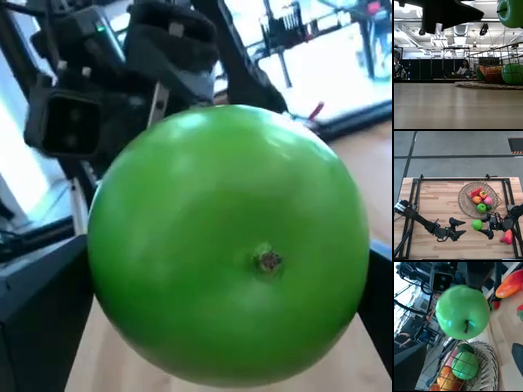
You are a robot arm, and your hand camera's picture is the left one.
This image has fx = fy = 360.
Tell me how to nudge the arm so it's aiming right at the green apple at x=226, y=256. Roughly is fine.
left by 0 centimetres; up by 2 centimetres
